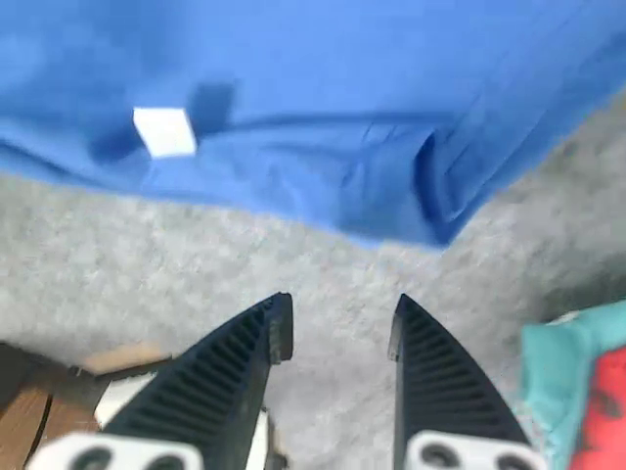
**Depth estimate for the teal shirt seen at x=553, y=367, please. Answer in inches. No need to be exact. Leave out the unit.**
7

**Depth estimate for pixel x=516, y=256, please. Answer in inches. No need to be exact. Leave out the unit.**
7

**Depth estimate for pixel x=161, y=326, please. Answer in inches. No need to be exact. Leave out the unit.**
9

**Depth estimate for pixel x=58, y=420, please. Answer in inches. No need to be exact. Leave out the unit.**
11

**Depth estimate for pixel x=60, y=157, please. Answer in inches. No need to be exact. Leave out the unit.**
5

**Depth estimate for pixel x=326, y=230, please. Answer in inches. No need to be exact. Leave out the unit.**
7

